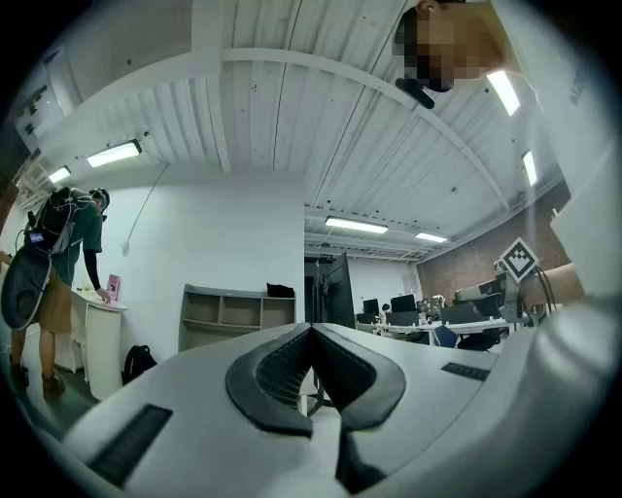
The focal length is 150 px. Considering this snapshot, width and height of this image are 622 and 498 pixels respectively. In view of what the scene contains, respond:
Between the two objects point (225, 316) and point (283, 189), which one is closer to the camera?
point (225, 316)

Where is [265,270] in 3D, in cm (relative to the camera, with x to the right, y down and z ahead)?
(-37.9, 19.2, 122.9)

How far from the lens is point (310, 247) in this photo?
3.883m

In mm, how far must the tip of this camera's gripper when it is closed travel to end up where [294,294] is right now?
1054

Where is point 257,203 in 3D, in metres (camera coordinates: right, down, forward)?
(-0.558, -0.482, 1.469)

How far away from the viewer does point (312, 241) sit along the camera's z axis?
369.2 cm

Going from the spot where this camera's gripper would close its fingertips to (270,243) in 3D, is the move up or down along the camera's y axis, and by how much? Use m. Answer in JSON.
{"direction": "up", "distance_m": 0.102}

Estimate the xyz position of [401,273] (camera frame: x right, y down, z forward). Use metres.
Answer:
(3.124, 0.846, 4.414)

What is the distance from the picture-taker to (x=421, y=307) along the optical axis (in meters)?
1.918

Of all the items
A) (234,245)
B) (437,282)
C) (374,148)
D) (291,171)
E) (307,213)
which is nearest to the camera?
(234,245)

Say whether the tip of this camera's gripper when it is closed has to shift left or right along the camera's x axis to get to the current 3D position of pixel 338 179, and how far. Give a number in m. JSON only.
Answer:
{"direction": "right", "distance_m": 0.409}

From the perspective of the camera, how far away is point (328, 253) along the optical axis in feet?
12.824

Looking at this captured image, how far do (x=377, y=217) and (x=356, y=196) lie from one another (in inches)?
32.39

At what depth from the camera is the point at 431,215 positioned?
2616 mm

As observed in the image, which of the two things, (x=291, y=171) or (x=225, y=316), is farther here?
(x=291, y=171)

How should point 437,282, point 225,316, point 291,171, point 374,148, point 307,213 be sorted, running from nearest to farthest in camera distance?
point 225,316 → point 374,148 → point 291,171 → point 307,213 → point 437,282

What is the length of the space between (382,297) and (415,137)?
154.67 inches

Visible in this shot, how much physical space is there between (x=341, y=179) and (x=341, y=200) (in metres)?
0.463

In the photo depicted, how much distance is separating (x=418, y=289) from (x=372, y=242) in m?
2.908

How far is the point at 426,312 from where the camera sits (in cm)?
184.0

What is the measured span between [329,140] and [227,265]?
166.8cm

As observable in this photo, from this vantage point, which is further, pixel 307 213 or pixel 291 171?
pixel 307 213

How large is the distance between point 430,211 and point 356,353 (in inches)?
142.01

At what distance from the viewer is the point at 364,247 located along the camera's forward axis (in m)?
3.951

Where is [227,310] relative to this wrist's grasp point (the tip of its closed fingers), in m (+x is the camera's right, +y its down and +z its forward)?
(-0.659, 0.443, 0.917)

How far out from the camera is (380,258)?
13.950 feet

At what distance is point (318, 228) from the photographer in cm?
305.3
